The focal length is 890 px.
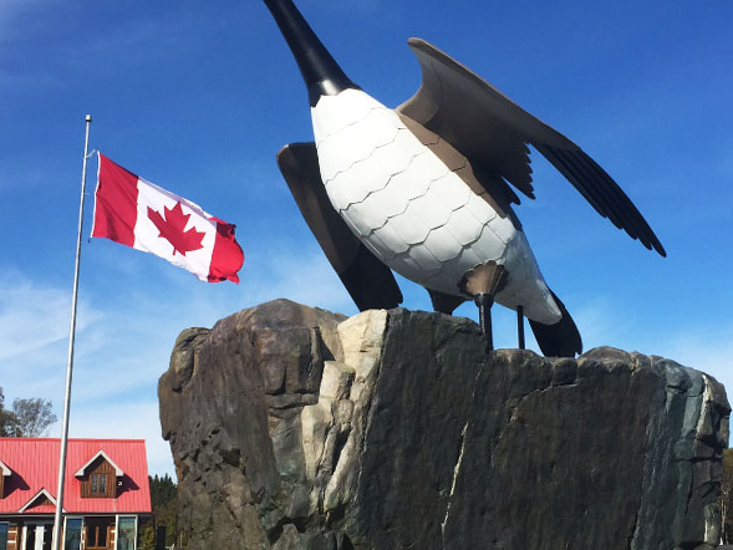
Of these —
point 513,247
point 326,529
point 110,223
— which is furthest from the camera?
point 110,223

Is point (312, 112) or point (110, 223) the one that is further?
point (110, 223)

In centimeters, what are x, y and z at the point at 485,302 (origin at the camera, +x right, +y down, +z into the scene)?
(115, 27, 856)

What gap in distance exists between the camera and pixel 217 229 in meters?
14.6

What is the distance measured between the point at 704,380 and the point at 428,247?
3843mm

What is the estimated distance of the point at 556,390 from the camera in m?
8.65

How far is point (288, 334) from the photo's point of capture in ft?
24.9

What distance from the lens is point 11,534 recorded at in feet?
86.7

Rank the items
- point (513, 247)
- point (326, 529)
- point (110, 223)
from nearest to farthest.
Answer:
point (326, 529)
point (513, 247)
point (110, 223)

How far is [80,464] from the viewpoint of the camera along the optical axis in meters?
27.3

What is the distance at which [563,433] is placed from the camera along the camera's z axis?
341 inches

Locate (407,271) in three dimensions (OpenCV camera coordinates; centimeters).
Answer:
(41, -3, 876)

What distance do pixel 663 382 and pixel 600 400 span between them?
0.98 metres

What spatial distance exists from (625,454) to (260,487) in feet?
12.6

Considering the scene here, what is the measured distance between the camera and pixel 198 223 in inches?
575

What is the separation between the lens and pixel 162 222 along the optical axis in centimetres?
1491

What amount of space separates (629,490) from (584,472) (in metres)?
0.71

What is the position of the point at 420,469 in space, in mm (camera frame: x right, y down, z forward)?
(466, 1697, 7738)

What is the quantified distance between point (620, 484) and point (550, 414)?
1.27 meters

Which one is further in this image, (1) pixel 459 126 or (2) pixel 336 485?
(1) pixel 459 126

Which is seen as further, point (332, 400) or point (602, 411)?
point (602, 411)

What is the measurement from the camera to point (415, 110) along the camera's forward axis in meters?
8.80

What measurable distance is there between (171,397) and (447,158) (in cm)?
398
